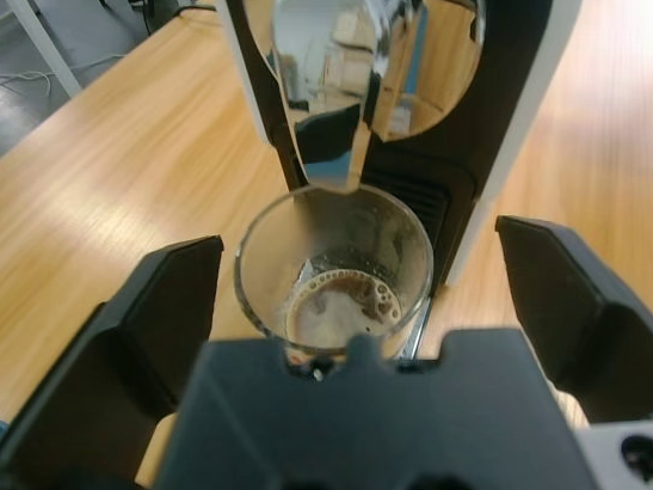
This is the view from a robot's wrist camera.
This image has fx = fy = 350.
Compare the surface at [408, 244] with the surface at [579, 329]: which one is closer to the camera? It looks like the surface at [579, 329] is nearer.
How far off is the surface at [55, 153] from the surface at [608, 311]? roughly 41.9cm
Give the depth of the surface at [55, 153] relative to the camera. About 34.1cm from the camera.
Please determine how far apart the surface at [579, 329] and the surface at [517, 234] are. Around 3.5cm, point to point.
the depth at the surface at [531, 153]? I'd say 29.7cm.
